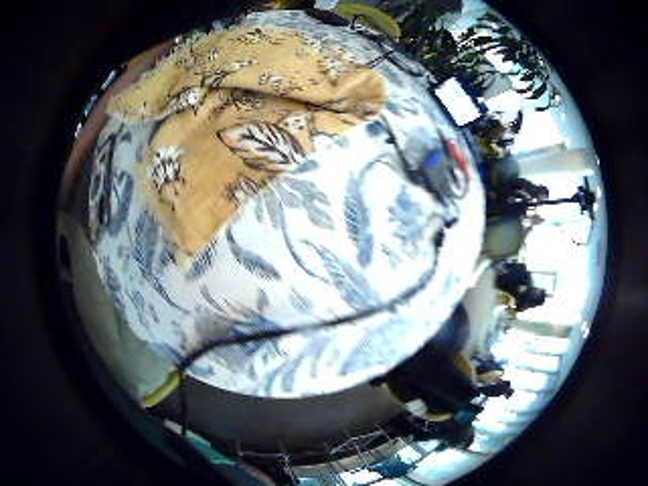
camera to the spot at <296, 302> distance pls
around 13.4 cm
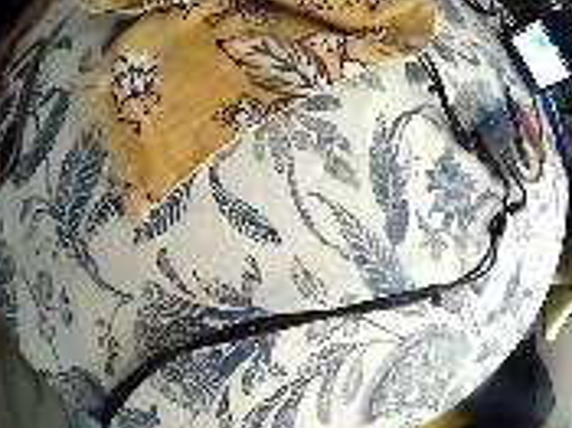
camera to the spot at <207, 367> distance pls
around 13.6 cm
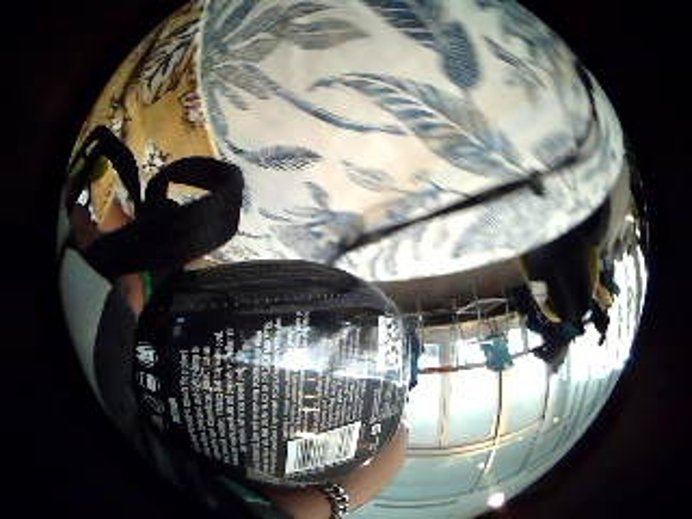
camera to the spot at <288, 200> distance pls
around 11.2 cm
